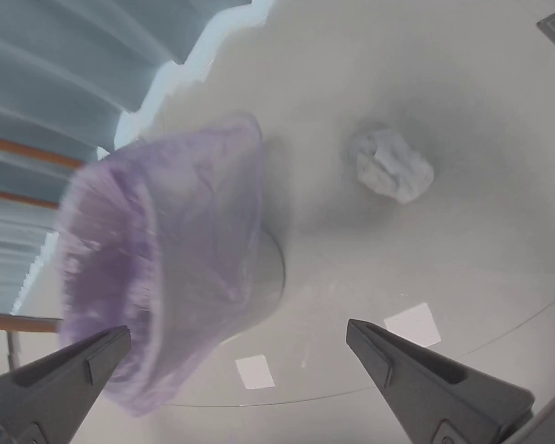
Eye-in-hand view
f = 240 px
The spot at pixel x=162, y=209: less than 270 millimetres from camera? Answer: Yes.
Which of these is closer to the viewer: the spot at pixel x=310, y=284 or the spot at pixel x=169, y=268? Answer: The spot at pixel x=169, y=268.
In the actual world, the spot at pixel x=345, y=292 is how far from the spot at pixel x=300, y=40? Write numbers in words. Answer: Four hundred forty-six millimetres.
